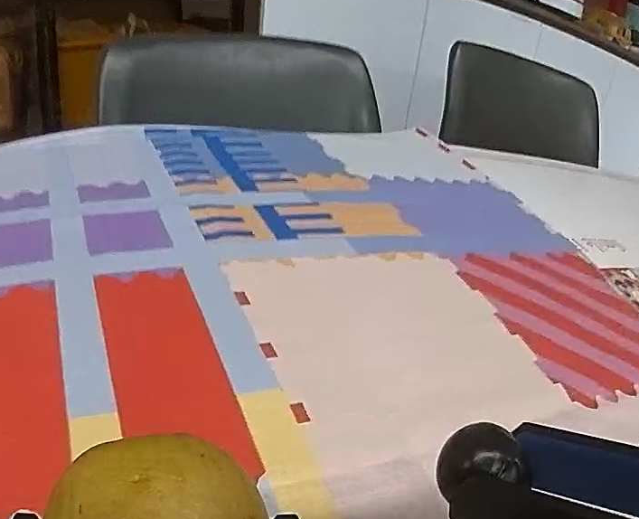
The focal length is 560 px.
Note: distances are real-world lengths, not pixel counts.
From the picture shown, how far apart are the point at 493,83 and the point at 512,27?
1.654ft

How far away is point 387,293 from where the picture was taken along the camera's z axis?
0.388 metres

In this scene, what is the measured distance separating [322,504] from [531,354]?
0.207 meters

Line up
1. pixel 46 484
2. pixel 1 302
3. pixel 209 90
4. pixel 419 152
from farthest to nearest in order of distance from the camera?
pixel 419 152 > pixel 209 90 > pixel 1 302 > pixel 46 484

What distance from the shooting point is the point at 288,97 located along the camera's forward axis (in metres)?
0.677

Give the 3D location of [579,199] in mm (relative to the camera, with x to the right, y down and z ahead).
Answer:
(366, -99, 715)

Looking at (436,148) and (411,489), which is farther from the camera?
(436,148)

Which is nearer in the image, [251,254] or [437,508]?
[437,508]

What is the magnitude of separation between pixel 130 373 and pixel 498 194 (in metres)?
0.483

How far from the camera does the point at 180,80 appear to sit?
613 mm

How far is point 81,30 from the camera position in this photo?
3.552ft

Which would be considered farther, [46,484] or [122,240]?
[122,240]

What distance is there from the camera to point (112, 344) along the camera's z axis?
28.6 centimetres

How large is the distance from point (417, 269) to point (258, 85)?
0.348 meters

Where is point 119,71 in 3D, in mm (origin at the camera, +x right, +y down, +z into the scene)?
(-208, -220, 577)

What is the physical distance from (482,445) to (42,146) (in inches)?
20.80

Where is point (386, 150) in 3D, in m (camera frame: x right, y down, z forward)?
(0.085, -0.132, 0.665)

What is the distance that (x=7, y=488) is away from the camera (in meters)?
0.194

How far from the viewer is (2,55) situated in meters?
1.012

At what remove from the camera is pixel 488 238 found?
0.510m

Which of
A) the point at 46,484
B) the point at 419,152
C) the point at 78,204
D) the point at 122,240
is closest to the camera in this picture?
the point at 46,484

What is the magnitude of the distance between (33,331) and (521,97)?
92.5 cm

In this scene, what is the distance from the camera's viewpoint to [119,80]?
22.79 inches
